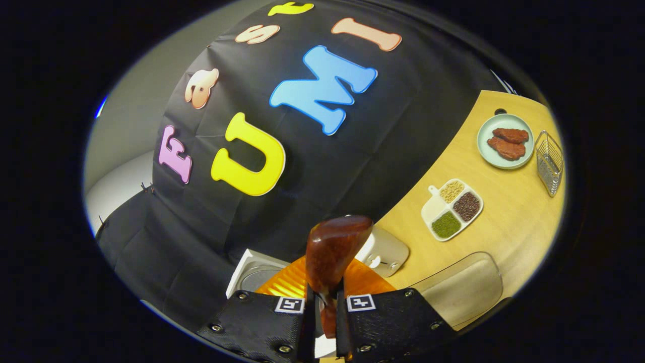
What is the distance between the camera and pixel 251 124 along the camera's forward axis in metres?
0.526

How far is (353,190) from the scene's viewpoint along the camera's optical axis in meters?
0.605

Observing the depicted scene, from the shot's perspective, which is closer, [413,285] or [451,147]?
[413,285]

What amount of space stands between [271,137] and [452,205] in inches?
24.66

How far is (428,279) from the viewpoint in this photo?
0.266m

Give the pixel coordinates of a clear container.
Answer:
(463, 287)

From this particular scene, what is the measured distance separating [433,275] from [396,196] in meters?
0.396

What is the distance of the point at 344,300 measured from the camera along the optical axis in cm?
6.7

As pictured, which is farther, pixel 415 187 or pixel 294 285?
pixel 415 187

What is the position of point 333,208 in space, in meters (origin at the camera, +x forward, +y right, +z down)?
(0.635, 0.042, 0.109)

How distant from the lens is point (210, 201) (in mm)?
655

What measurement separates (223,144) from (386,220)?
0.739 m

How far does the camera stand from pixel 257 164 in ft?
1.910

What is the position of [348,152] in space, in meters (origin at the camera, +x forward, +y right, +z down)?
(0.554, 0.091, -0.131)

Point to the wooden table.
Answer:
[509, 222]

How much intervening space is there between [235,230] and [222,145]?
0.469m

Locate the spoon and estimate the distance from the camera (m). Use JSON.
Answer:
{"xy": [333, 251], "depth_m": 0.070}

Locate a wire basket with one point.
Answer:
(549, 161)

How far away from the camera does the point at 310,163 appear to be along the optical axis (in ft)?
1.885

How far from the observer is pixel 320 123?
52.1 cm

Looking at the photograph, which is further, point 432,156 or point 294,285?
point 432,156
